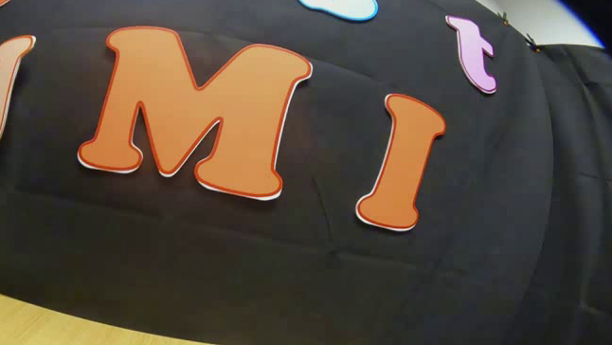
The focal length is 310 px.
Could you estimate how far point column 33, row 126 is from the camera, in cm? roughly 36.4 cm
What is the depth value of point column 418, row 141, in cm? roughly 58.1 cm
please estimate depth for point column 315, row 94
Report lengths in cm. roughly 51.3 cm
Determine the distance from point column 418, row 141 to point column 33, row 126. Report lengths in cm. roughly 71.5 cm
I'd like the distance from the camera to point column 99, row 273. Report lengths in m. roughly 0.427 m
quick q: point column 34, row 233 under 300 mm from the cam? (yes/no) no
